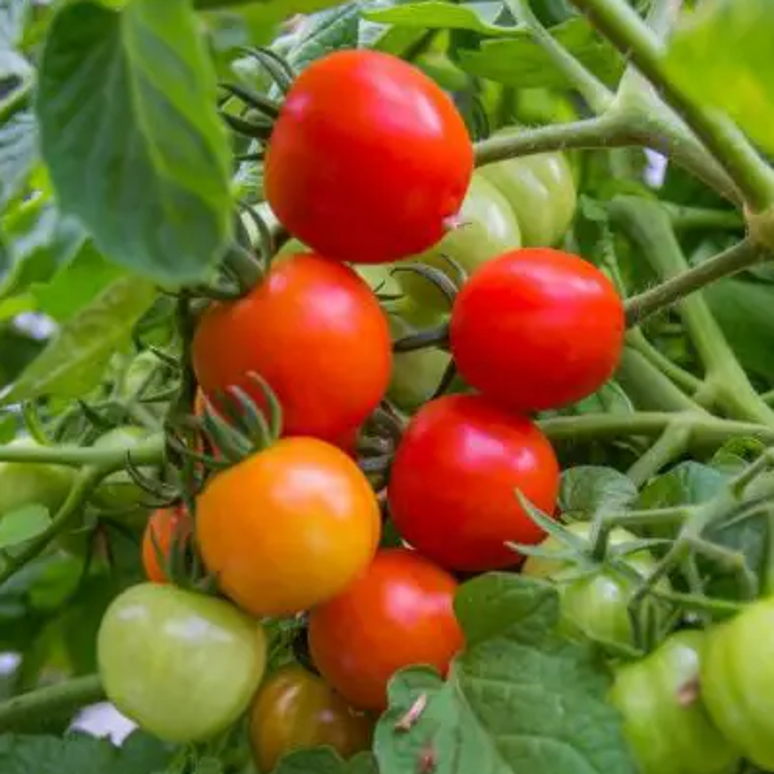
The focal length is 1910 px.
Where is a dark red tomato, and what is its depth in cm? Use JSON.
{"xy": [368, 159], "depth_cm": 28.0}
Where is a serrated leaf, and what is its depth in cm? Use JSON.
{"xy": [519, 763], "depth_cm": 28.8}
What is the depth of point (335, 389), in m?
0.290
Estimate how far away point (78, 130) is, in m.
0.257
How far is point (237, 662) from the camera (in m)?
0.300
